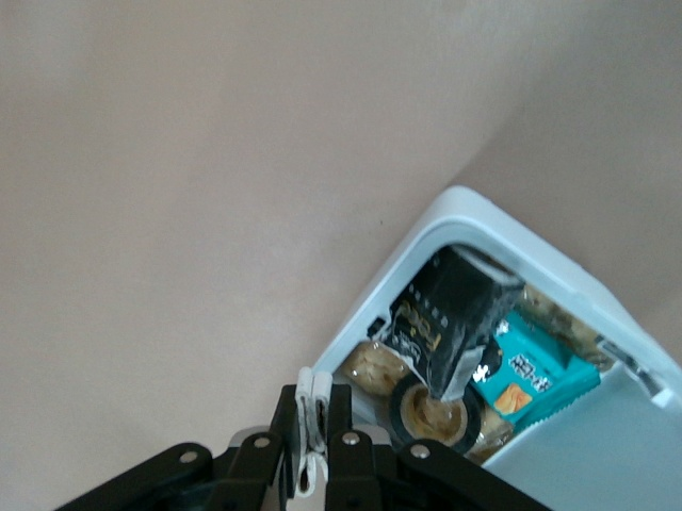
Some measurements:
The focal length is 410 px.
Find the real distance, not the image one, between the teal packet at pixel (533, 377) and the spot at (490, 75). 19.0 centimeters
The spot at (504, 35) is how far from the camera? 25.9 centimeters
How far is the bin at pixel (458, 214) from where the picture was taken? 18.7 centimeters
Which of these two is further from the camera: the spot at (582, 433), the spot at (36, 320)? The spot at (36, 320)
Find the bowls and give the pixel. Bowls not visible
